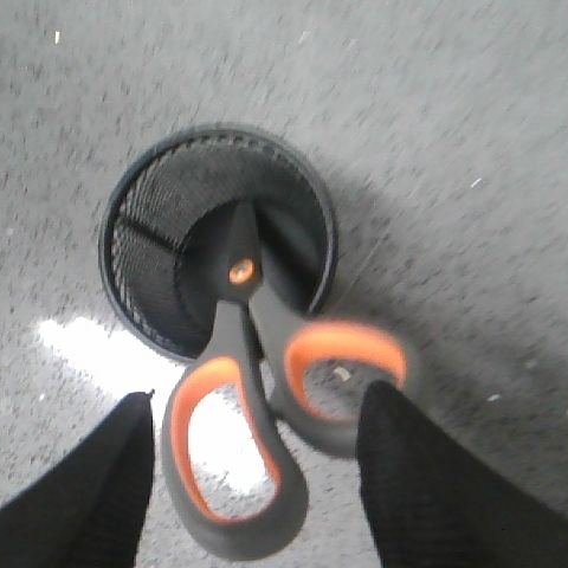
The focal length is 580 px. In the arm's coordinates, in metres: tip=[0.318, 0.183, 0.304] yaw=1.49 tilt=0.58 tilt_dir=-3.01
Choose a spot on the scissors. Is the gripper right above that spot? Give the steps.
Scissors: at (253, 324)
Going straight down, the gripper lands at: (283, 419)
Offset right in the picture ~ -0.011 m
Offset up in the picture ~ 0.028 m
Picture right, in the arm's axes = (cos(yaw), sin(yaw)) = (cos(1.49), sin(1.49)) = (0.081, 0.997)
Picture up, in the arm's axes = (-sin(yaw), cos(yaw)) = (-0.997, 0.081)
Move = offset right * picture right + offset up * picture up = -0.011 * (0.081, 0.997) + 0.028 * (-0.997, 0.081) = (-0.029, -0.009) m
Target = tip + move = (0.318, 0.183) + (-0.029, -0.009) = (0.289, 0.174) m
Distance to move = sqrt((-0.029)**2 + (-0.009)**2) = 0.030 m
Lined up (within 0.02 m)? 0.030 >= 0.02, so no
